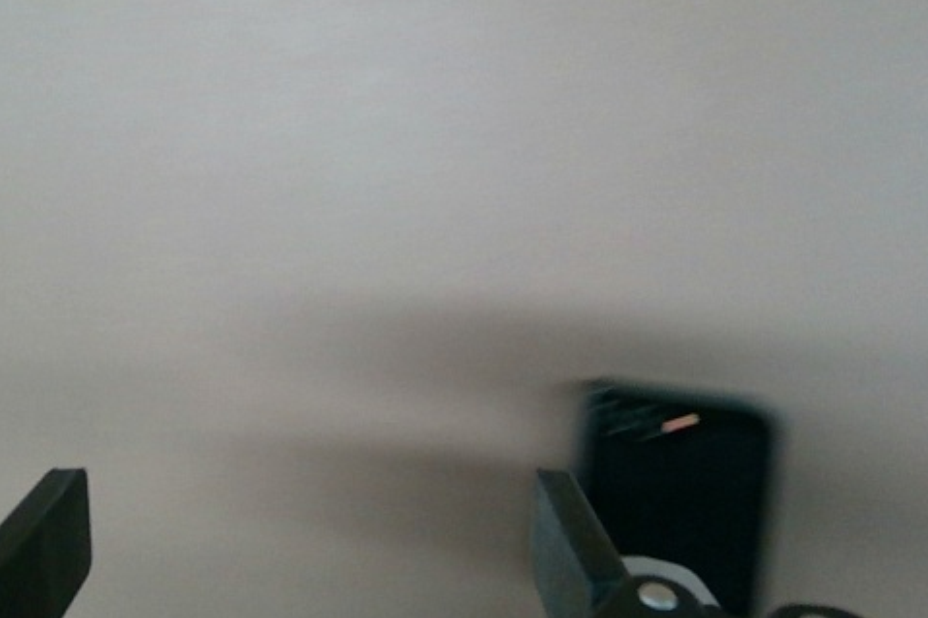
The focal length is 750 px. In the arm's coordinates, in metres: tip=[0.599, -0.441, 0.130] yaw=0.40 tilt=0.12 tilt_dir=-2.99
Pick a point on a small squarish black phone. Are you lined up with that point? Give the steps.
Small squarish black phone: at (673, 463)
Spot straight below the gripper: (374, 337)
Gap right in the picture ≈ 0.107 m
Gap up in the picture ≈ -0.037 m
Picture right, in the arm's axes = (cos(yaw), sin(yaw)) = (cos(0.40), sin(0.40)) = (0.921, 0.389)
Picture up, in the arm's axes = (-sin(yaw), cos(yaw)) = (-0.389, 0.921)
Move = gap right · picture right + gap up · picture up = 0.107 · (0.921, 0.389) + (-0.037) · (-0.389, 0.921) = (0.113, 0.008) m
Goal = tip + move = (0.599, -0.441) + (0.113, 0.008) = (0.712, -0.433) m
Length of the move = √(0.113² + 0.008²) = 0.113 m
Lined up (within 0.02 m)? 0.113 ≥ 0.02, so no
